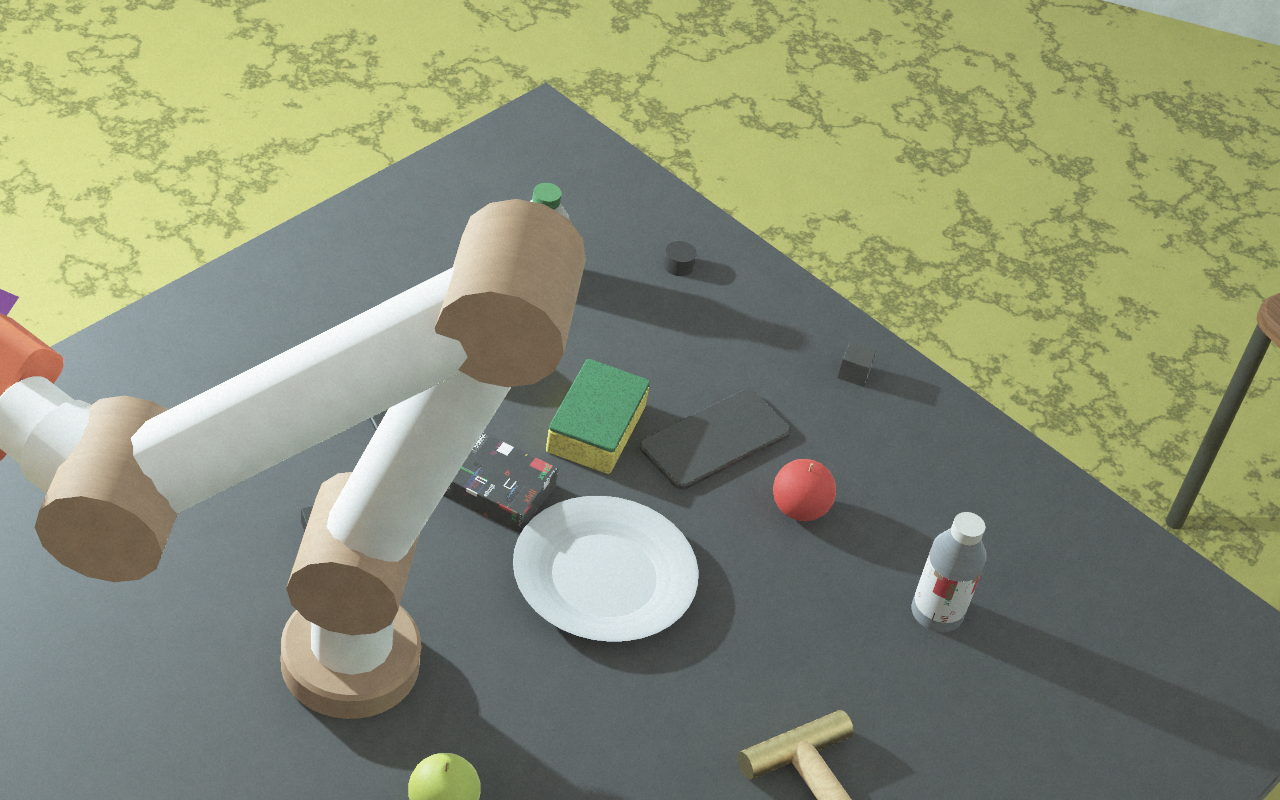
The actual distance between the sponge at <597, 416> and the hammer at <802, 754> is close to 0.43 meters.
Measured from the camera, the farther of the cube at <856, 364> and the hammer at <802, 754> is the cube.
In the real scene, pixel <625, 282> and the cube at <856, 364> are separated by 0.28 meters, point to point.
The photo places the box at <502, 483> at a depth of 2.14 meters.
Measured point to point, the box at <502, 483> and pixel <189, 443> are 0.56 meters apart.
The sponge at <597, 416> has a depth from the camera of 2.20 meters.
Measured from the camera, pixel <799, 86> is 4.01 meters away.
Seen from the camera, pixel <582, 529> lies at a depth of 2.14 meters.
